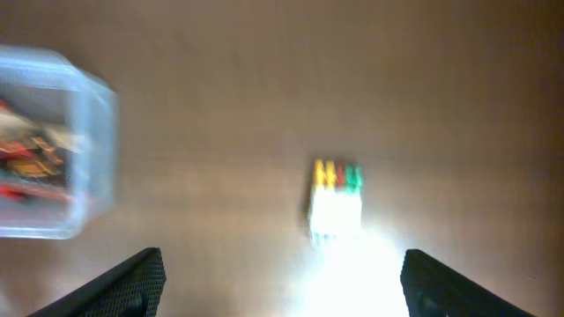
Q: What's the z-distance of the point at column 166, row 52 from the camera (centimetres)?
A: It's roughly 38.4 centimetres from the lens.
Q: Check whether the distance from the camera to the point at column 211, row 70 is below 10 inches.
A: No
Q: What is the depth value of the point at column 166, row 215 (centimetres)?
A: Its depth is about 40.3 centimetres.
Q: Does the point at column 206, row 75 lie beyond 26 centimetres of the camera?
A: Yes
